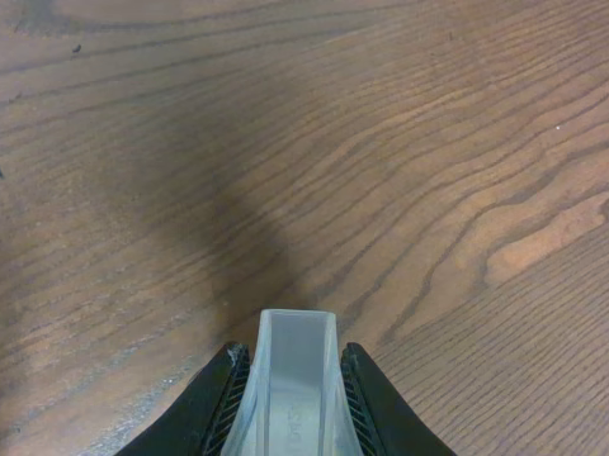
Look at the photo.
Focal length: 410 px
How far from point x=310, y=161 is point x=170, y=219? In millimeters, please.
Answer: 91 mm
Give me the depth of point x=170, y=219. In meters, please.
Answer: 0.232 m
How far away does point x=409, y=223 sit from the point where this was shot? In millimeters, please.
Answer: 258 mm
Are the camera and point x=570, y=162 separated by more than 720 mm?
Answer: no
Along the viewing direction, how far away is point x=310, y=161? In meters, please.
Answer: 0.256 m
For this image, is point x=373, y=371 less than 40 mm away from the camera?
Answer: no
